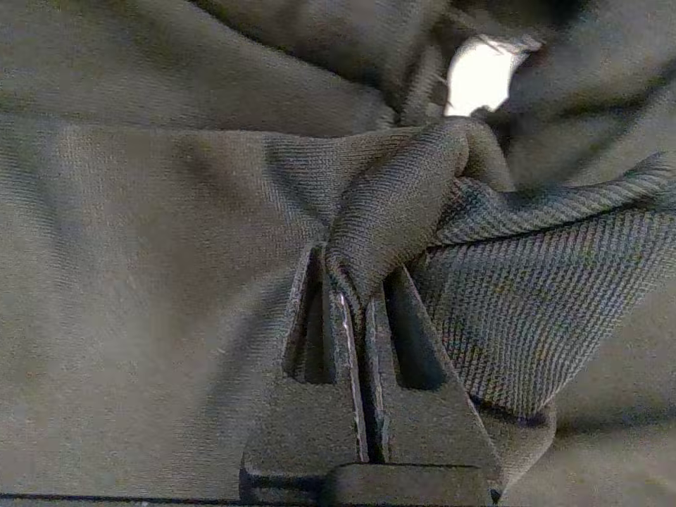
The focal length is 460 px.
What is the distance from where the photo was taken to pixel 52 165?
0.405 ft

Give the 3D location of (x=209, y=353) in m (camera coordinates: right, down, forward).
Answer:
(-0.038, 0.030, 0.133)

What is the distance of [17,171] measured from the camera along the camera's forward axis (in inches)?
4.84

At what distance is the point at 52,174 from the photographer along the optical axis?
0.406 ft

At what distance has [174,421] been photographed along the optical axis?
13.3cm

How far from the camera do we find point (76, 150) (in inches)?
4.88

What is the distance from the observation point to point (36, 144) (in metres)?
0.123

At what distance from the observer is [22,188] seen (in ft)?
0.405

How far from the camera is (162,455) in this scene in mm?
132

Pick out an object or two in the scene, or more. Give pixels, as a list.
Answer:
- black fabric [398, 203]

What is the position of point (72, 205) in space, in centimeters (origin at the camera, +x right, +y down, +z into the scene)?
(-7.5, -1.4, 12.5)
